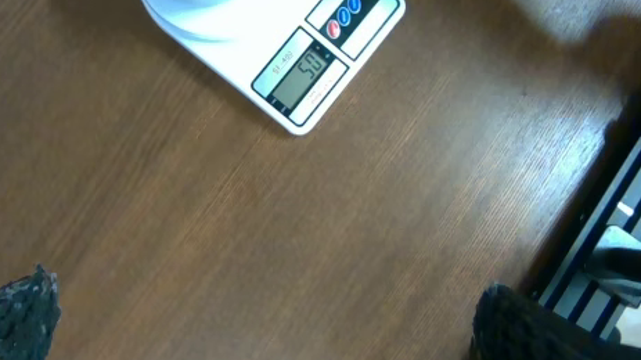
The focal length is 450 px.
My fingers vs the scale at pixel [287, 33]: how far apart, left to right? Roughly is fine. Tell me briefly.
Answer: 1cm right.
